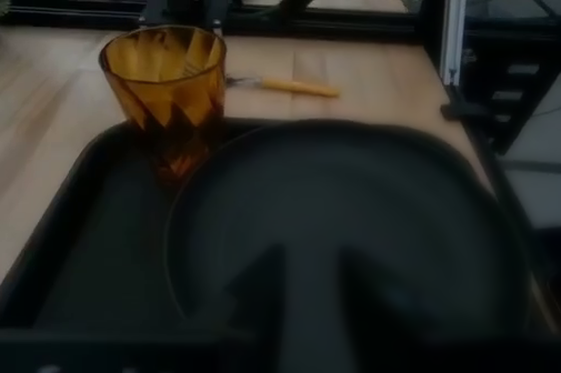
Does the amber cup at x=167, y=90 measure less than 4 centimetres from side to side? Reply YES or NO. NO
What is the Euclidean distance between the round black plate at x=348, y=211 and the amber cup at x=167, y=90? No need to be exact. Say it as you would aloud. seventeen centimetres
